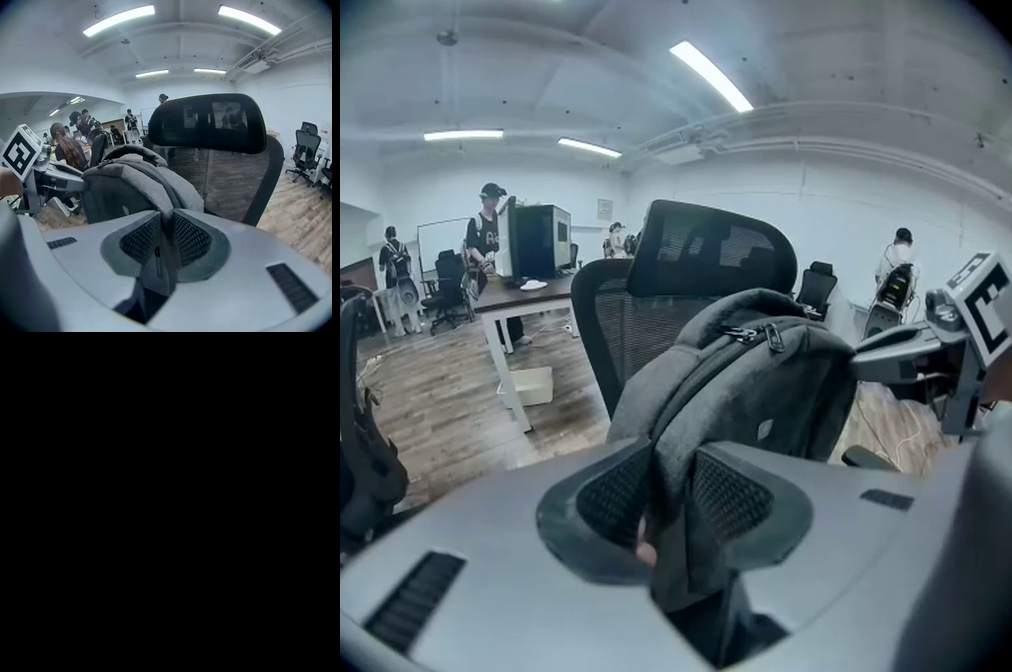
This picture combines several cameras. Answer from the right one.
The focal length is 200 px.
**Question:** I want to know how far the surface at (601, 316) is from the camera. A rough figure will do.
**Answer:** 32 cm

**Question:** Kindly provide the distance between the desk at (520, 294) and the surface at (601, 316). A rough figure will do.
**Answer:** 77 cm

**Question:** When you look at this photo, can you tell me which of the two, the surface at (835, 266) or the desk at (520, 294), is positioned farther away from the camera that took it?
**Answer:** the surface at (835, 266)

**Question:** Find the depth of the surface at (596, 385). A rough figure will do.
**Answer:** 142 cm

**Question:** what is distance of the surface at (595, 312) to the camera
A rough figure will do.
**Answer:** 32 cm

